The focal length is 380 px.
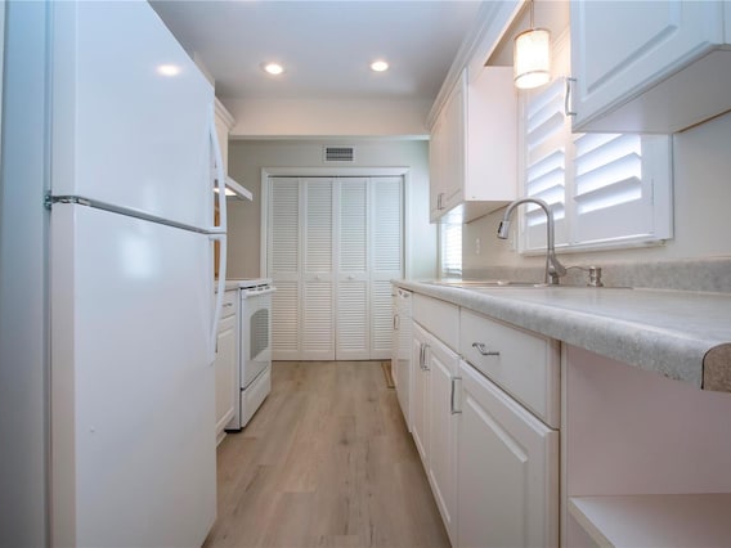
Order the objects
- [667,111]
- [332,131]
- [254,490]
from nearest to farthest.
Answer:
[667,111]
[254,490]
[332,131]

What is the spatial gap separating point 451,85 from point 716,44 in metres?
1.86

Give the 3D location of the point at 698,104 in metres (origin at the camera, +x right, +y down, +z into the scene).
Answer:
(0.80, -0.40, 0.88)

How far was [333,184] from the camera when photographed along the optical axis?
429 cm

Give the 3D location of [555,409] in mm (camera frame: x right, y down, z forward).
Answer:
(300, 214, 587)

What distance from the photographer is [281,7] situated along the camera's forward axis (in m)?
2.26

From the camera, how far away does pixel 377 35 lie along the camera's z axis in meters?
2.52

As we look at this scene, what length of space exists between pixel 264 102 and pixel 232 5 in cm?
118

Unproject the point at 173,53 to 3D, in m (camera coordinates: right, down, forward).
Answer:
(-0.56, -0.64, 1.12)

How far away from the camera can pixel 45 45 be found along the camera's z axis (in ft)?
2.54

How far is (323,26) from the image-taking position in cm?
244

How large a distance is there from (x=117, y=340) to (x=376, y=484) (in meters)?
1.33

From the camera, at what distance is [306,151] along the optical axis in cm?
429

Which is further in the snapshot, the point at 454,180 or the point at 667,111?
the point at 454,180

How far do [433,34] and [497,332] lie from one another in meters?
2.40

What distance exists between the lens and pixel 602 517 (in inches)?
20.3

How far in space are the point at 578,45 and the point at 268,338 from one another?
2.62 metres

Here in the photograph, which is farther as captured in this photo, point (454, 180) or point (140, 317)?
point (454, 180)

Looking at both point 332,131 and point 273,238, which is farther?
point 273,238

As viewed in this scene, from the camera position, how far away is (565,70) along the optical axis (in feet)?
5.13

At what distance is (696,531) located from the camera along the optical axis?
49 centimetres

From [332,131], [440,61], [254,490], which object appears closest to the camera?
[254,490]

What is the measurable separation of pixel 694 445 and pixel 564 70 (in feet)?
5.08
